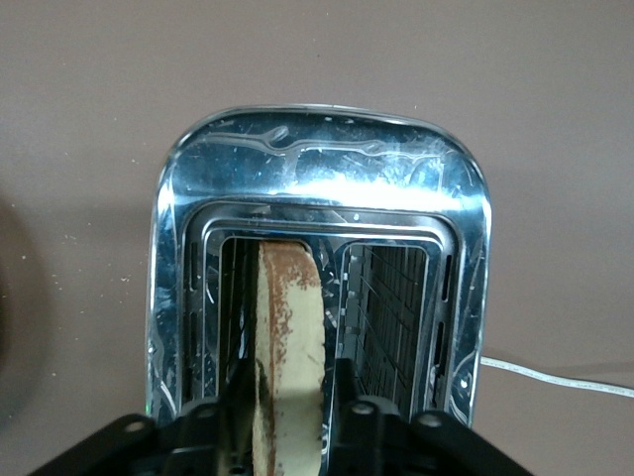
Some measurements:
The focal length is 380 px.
**Find the depth of the toast seen at (286, 327).
[A] 12.8 cm [B] 25.1 cm [C] 48.9 cm [D] 95.5 cm**
A

**Which is closer to the camera if you compare the toaster seen at (317, 158) and point (596, 229)?
[A] point (596, 229) [B] the toaster seen at (317, 158)**
B

**Estimate how far from the lens point (131, 252) is.
[A] 113.8 cm [B] 209.8 cm [C] 61.7 cm [D] 33.4 cm**
D

**Depth of point (282, 18) from the viewer?
[A] 31.8 cm [B] 46.7 cm**
A

**Give me the depth of point (396, 362).
[A] 12.2 cm [B] 20.7 cm**
B

